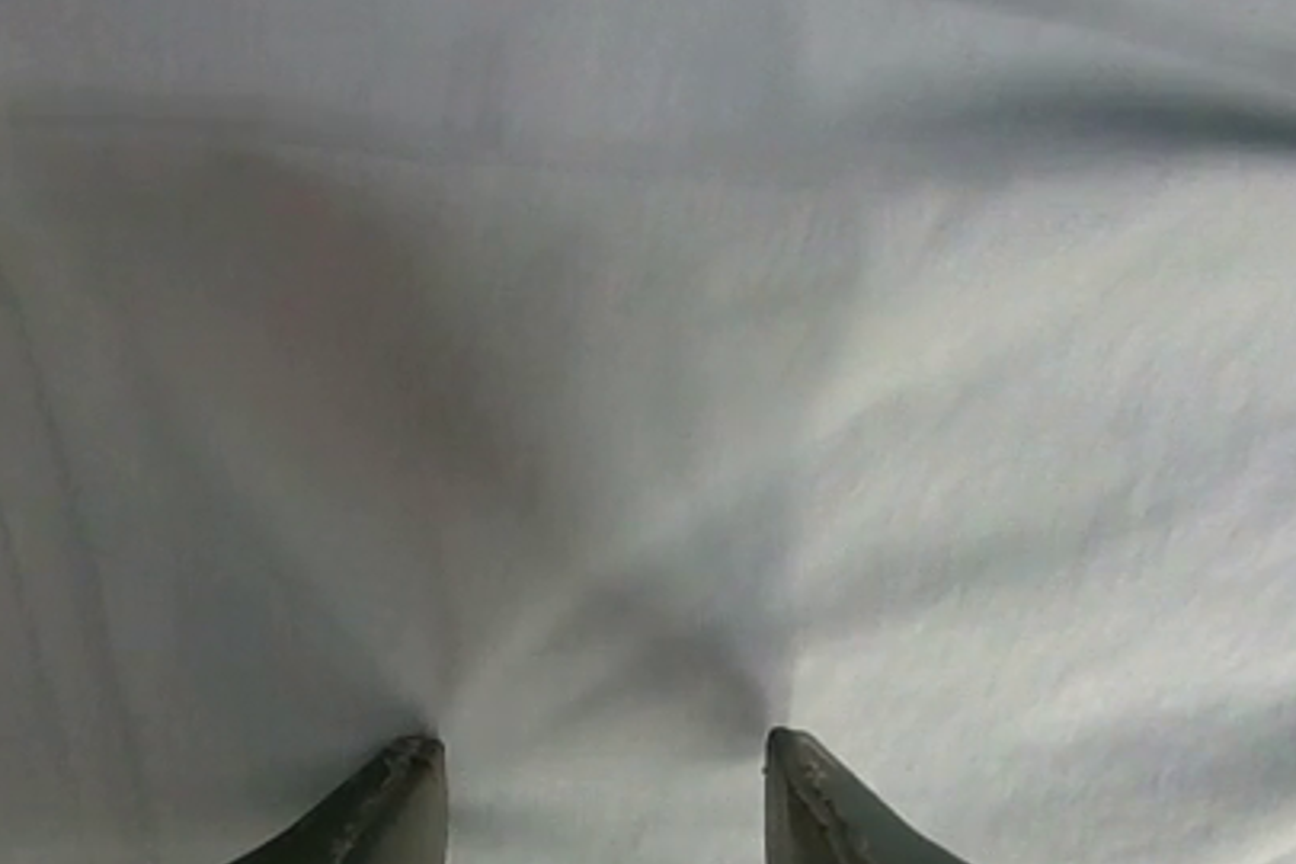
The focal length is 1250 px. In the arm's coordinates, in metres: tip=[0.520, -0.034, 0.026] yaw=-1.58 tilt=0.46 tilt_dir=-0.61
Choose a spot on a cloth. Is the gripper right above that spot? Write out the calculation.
Cloth: at (577, 302)
Going straight down, the gripper lands at: (596, 759)
Gap right in the picture ≈ -0.003 m
Gap up in the picture ≈ 0.056 m
Picture right, in the arm's axes = (cos(yaw), sin(yaw)) = (cos(-1.58), sin(-1.58)) = (-0.009, -1.000)
Picture up, in the arm's axes = (-sin(yaw), cos(yaw)) = (1.000, -0.009)
Move = gap right * picture right + gap up * picture up = -0.003 * (-0.009, -1.000) + 0.056 * (1.000, -0.009) = (0.056, 0.002) m
Goal = tip + move = (0.520, -0.034) + (0.056, 0.002) = (0.576, -0.032) m
Length of the move = sqrt(0.056^2 + 0.002^2) = 0.056 m
Lined up (within 0.02 m)? 0.056 >= 0.02, so no
